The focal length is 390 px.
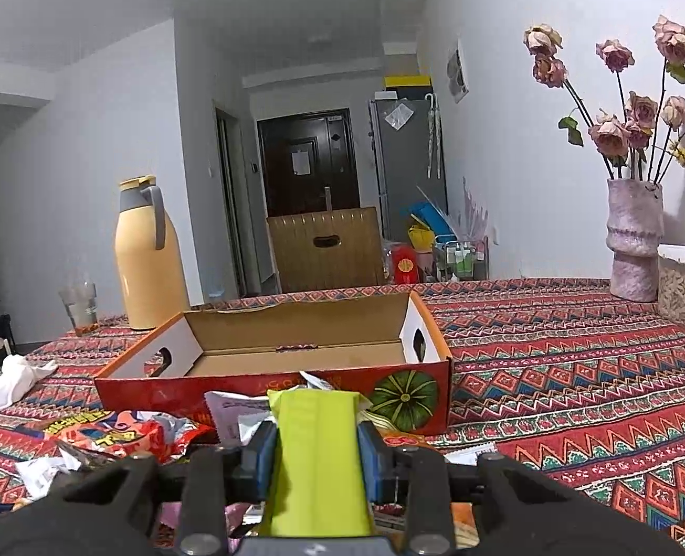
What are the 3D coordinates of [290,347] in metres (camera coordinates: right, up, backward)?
(-0.072, -0.095, -0.528)

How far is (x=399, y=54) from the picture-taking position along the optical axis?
11.406ft

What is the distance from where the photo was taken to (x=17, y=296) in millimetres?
2975

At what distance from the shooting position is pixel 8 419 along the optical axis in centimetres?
35.5

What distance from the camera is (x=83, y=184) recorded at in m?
2.754

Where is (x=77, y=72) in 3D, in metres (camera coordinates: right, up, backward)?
(-2.265, 1.964, -2.541)

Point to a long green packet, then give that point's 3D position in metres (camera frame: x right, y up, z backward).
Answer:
[316, 484], at (-0.007, -0.056, -0.096)

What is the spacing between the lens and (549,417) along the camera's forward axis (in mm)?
305

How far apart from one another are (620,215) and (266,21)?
3527 millimetres

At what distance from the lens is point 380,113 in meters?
3.028

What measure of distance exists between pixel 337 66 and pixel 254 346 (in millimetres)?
4598

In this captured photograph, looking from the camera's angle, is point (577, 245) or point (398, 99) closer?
point (577, 245)

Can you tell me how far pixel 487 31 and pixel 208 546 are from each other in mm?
2088

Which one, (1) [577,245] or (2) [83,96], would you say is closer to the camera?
(1) [577,245]

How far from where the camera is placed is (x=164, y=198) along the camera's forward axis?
277.7cm

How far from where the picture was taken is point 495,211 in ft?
6.400

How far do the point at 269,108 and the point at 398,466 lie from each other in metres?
5.218

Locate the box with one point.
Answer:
(263, 383)

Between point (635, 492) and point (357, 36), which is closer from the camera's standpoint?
point (635, 492)
